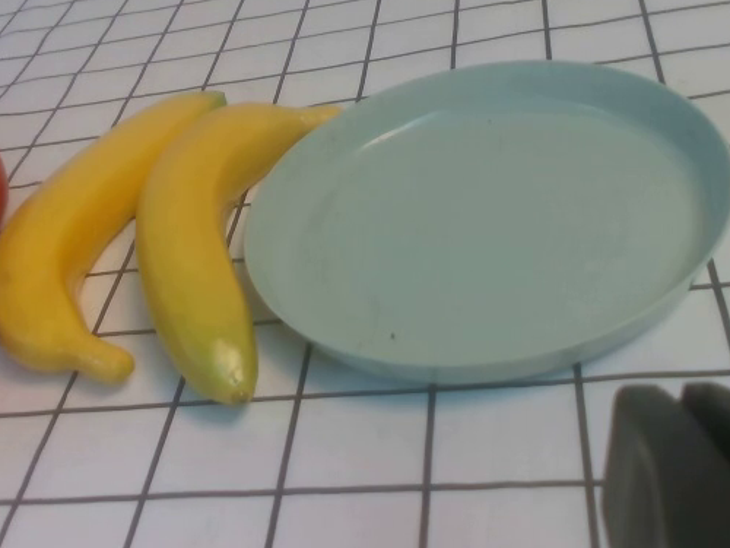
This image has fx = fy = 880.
camera-to-point (713,278) distance (millimeters): 297
camera proximity point (443,241) vs point (429,13): point (443,241)
distance from camera to point (462,54) (millimeters): 456
point (184,342)/point (504,100) farther from lens: point (504,100)
lens-to-point (9,371) distance (millimeters): 355
d(point (443,241), point (462,54)) (millimeters): 155
3D dist point (504,100) to point (184,342) (millimeters): 183
